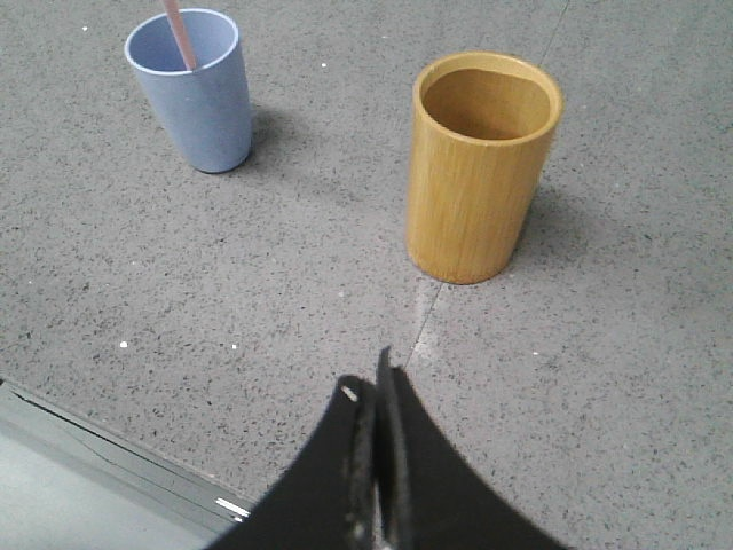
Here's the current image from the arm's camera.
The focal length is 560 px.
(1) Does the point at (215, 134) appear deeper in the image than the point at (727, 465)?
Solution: yes
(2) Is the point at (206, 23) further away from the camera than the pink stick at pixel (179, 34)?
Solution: yes
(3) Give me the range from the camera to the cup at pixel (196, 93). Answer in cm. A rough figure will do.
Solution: 38
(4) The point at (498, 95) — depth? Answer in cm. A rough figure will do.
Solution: 35
